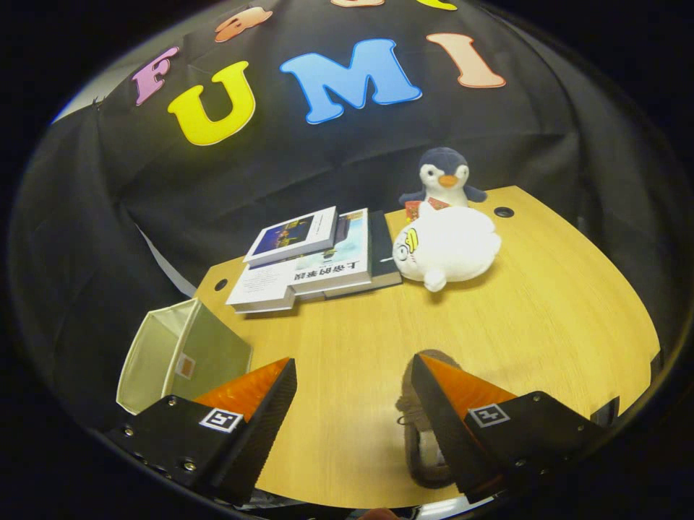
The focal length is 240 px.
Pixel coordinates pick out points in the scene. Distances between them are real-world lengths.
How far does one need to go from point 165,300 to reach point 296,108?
1082 mm

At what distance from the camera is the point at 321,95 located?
0.526 m

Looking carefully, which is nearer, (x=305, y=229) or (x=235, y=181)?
(x=305, y=229)

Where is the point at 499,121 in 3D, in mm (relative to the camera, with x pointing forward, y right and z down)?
(480, 449, -486)

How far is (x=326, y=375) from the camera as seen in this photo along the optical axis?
343 millimetres

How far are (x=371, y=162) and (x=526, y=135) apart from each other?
20.95 inches

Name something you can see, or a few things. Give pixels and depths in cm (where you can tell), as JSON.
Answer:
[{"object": "pale green storage box", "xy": [181, 354], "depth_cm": 25.6}, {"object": "wooden table", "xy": [535, 318], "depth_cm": 27.8}, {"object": "penguin plush", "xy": [442, 177], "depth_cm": 40.6}, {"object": "white plush toy", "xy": [448, 245], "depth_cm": 35.7}, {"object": "brownish shoe", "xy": [419, 433]}]

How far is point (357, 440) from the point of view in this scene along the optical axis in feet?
0.778

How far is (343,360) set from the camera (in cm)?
35.8

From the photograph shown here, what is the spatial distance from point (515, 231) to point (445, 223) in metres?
0.224

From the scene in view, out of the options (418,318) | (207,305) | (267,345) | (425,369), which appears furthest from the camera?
(207,305)

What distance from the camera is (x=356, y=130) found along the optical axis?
601mm

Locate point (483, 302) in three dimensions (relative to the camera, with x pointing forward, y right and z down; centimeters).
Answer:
(34.5, 22.9, 7.9)

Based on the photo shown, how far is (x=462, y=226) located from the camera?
0.360m

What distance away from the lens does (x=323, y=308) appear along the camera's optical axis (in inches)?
18.33

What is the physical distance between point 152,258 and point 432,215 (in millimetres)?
1188

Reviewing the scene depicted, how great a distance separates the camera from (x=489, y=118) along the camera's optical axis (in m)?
0.483

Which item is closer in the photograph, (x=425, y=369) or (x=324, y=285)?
(x=425, y=369)
